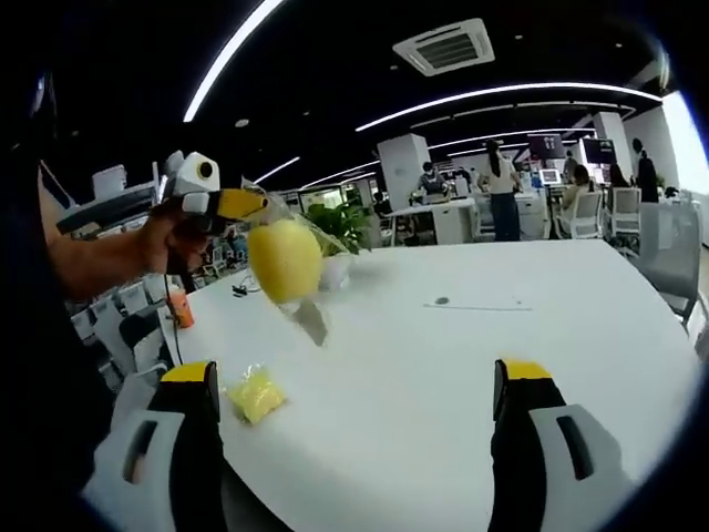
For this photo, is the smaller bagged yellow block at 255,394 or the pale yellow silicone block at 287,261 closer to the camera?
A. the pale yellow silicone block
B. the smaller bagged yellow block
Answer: A
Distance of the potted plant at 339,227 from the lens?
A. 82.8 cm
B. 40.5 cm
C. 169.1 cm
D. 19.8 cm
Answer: A
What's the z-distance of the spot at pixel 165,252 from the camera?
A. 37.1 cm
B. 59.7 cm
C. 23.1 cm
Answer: C
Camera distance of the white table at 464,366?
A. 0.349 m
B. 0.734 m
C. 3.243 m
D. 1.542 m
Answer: A
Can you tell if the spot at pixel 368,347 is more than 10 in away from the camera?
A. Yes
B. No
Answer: A
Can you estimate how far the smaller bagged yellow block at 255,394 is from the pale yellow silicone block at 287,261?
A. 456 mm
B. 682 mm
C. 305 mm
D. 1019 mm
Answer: C
